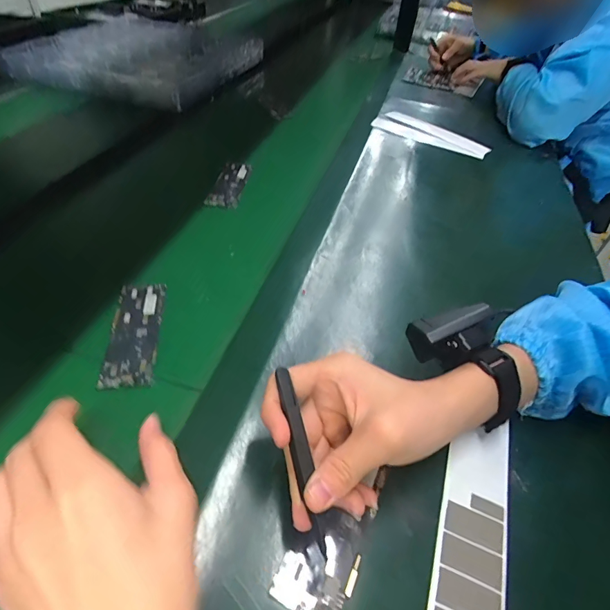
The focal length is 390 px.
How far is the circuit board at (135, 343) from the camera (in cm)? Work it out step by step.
Opposite edges: (141, 286), (121, 388)
Actual size ≈ 9.9 cm
Size in the image = √((141 - 121)² + (388 - 286)²) = 104 px
Depth = focal length · actual size / size in the image = 390 · 9.9 / 104 = 37.1 cm
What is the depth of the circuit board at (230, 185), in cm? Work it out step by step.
Opposite edges: (238, 163), (218, 207)
Actual size ≈ 7.2 cm
Size in the image = √((238 - 218)² + (207 - 163)²) = 48 px
Depth = focal length · actual size / size in the image = 390 · 7.2 / 48 = 58.5 cm
